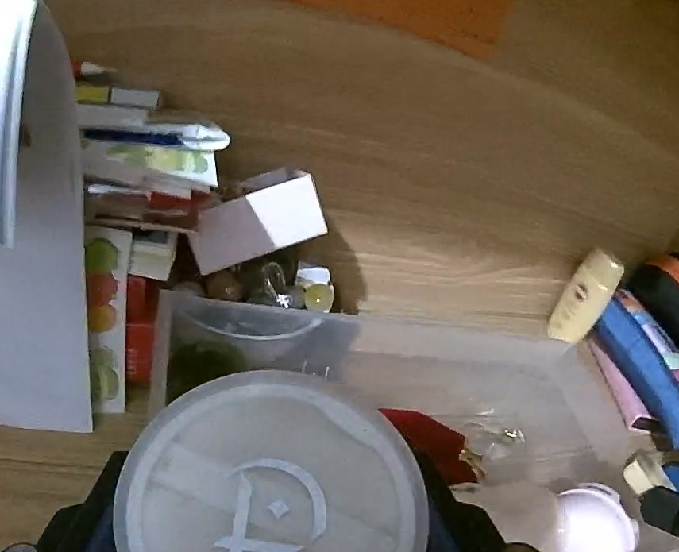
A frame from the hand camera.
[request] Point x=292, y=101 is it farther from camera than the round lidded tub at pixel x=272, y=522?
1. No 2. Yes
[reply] 2
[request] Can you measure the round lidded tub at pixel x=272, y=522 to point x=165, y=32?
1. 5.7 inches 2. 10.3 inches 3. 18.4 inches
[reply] 2
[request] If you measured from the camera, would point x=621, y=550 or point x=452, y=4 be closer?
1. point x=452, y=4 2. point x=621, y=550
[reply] 2
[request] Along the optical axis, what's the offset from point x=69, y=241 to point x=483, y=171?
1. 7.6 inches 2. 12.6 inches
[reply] 1
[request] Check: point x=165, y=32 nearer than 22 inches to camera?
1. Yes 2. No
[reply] 1
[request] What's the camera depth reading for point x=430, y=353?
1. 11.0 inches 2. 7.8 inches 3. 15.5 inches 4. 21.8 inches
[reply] 1
